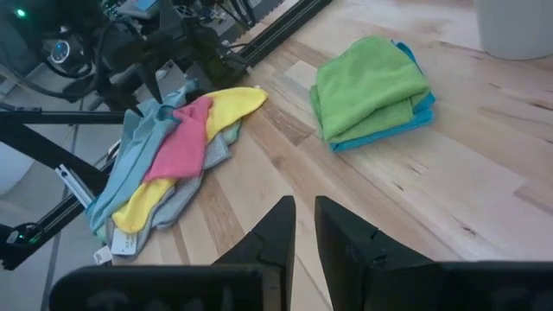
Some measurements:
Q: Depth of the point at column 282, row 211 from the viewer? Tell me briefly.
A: Close to 0.088 m.
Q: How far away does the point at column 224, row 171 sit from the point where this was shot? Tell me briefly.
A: About 0.471 m from the camera.
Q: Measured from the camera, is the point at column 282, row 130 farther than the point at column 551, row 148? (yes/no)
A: yes
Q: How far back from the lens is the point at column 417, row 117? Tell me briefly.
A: Its depth is about 0.338 m.
